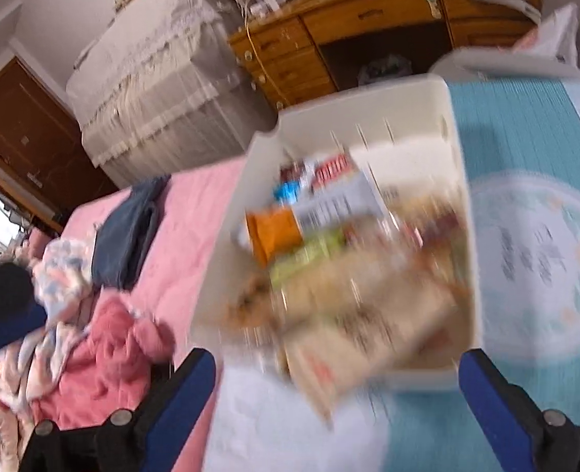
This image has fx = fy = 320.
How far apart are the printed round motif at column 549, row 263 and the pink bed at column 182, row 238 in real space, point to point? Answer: That's roughly 773mm.
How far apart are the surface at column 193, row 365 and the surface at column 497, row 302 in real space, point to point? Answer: That's roughly 253mm.
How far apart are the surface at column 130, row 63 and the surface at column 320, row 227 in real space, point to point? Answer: That's roughly 1696mm.
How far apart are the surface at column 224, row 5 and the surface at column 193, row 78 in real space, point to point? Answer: That's roughly 378mm.
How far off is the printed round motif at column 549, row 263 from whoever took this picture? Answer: Somewhere near 217mm.
